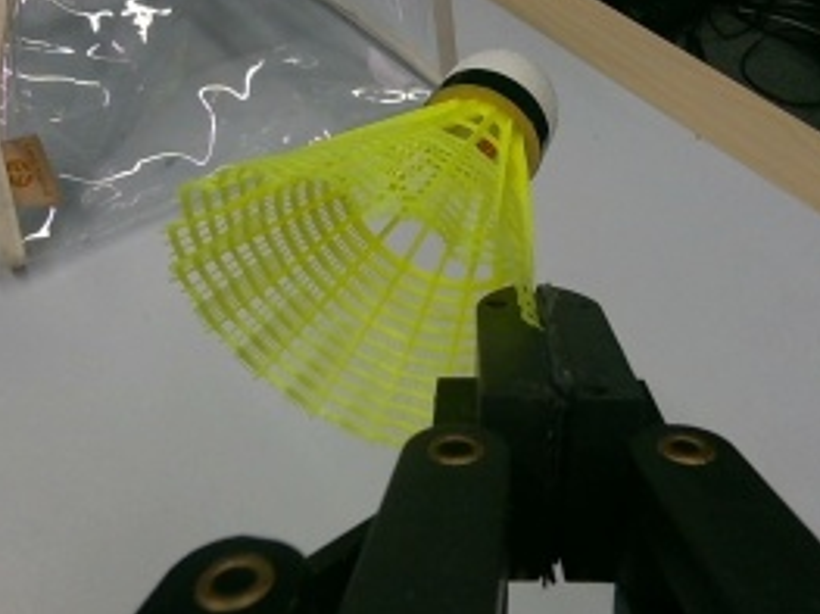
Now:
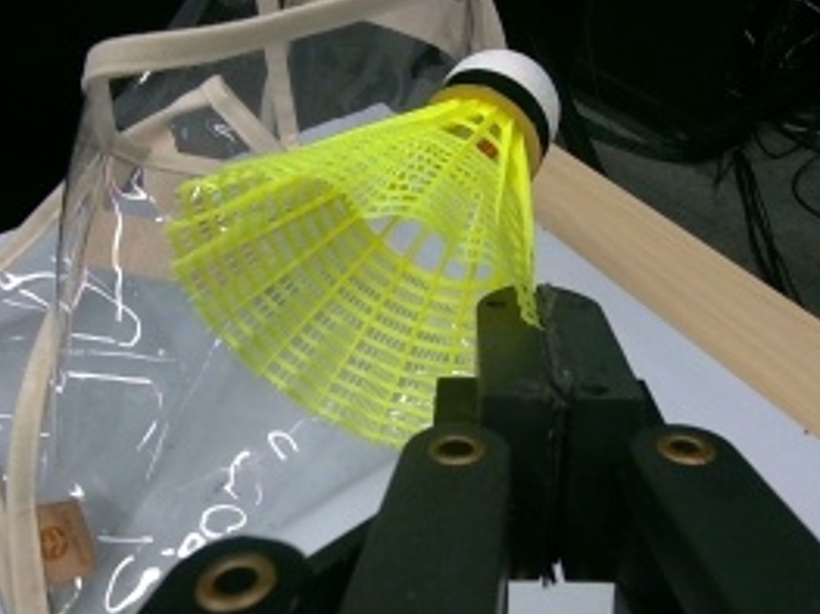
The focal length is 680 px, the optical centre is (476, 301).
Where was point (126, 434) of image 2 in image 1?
[80, 119]
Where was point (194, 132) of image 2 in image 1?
out of view
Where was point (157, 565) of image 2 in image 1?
[114, 209]
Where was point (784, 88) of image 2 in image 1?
out of view
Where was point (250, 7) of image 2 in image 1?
out of view
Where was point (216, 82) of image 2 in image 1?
out of view
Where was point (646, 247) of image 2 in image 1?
[571, 15]
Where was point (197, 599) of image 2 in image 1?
on the gripper
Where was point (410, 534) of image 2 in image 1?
on the gripper
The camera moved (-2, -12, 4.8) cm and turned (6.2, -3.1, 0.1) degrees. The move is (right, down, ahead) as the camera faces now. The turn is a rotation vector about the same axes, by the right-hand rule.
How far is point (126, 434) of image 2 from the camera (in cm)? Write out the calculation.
In image 1: (80, 119)
Lens distortion: small
Corrected for the turn = (80, 119) rotated by (-6.2, 3.1, -0.1) degrees = (136, 201)
Shift in y = 201 - 434 = -233 px
Pixels from centre = 201 - 301 = -100 px
Depth = (focal length * move down - pixels from centre * move ahead) / shift = (680 * (-12) - (-100) * 4.8) / (-233) = (-8160 - (-480)) / (-233) = -7680 / (-233) = 33.0 cm
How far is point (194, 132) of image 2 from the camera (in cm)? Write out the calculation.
In image 1: out of view, so can't triangulate
Estimated depth ~ 33.1 cm
